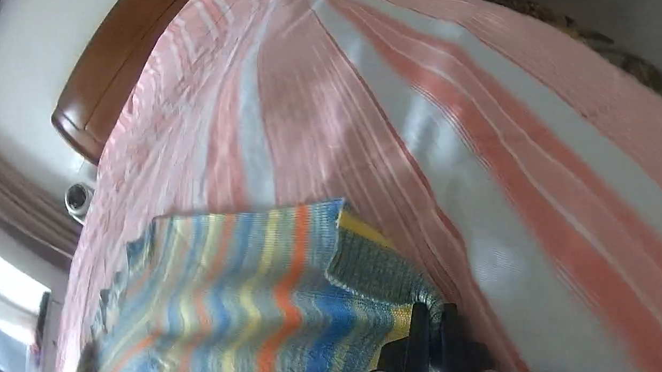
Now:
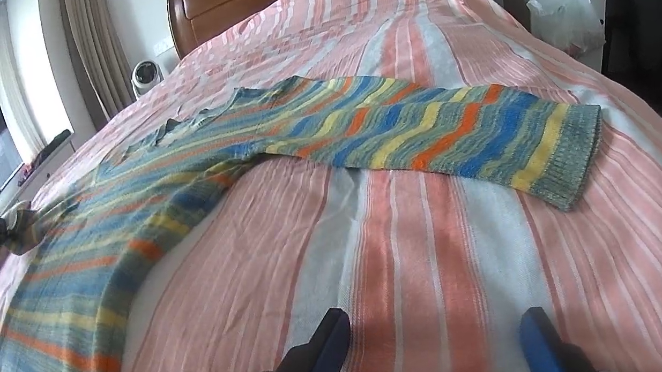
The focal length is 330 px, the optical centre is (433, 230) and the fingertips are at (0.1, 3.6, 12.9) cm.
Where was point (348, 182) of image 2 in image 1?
out of view
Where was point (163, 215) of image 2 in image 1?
out of view
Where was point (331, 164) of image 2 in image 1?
out of view
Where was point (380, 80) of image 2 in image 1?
[206, 218]
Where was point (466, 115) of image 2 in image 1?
[278, 305]
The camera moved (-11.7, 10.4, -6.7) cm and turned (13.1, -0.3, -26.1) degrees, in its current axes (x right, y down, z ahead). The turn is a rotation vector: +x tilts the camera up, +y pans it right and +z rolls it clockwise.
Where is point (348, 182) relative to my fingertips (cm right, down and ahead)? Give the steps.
Match in image 1: out of view, so can't triangulate
Depth by eye ≈ 19.1 cm
Right of the camera ≈ -5.1 cm
Down from the camera ≈ -2.9 cm
Offset = (right, down, depth) - fingertips = (-5.1, -2.9, 19.1) - (0.1, 3.6, 12.9) = (-5.2, -6.5, 6.2) cm
Between the fingers? no
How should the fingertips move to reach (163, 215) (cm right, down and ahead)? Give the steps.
Match in image 1: out of view, so can't triangulate
Depth by eye ≈ 17.2 cm
Right of the camera ≈ -18.8 cm
Down from the camera ≈ -1.0 cm
Offset = (right, down, depth) - fingertips = (-18.8, -1.0, 17.2) - (0.1, 3.6, 12.9) = (-18.9, -4.6, 4.3) cm
Between the fingers? no
